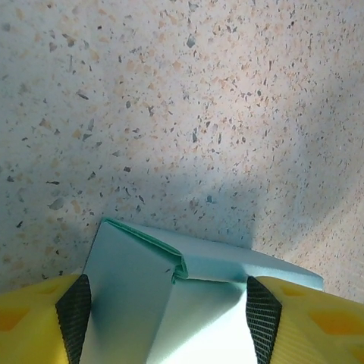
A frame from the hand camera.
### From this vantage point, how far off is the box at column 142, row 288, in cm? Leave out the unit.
8.2

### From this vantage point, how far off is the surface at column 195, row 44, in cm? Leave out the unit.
11.6

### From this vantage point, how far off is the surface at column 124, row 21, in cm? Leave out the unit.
9.4

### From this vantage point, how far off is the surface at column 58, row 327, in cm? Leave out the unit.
7.0

